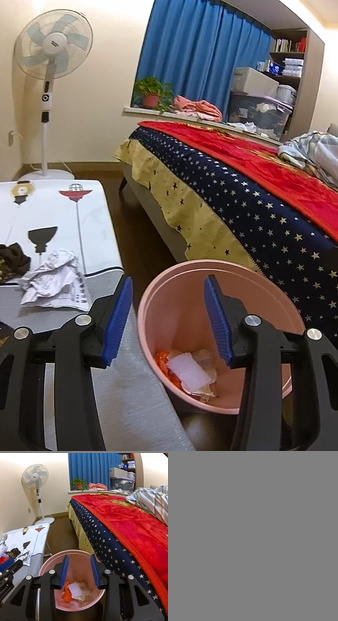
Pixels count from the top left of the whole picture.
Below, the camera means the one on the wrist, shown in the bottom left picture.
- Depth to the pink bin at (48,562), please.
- 294mm
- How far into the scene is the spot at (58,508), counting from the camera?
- 1477mm
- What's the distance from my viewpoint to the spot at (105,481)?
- 1888mm
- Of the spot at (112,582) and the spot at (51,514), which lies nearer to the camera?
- the spot at (112,582)
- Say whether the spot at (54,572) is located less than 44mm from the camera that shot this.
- nope
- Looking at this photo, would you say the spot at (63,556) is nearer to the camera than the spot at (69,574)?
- yep
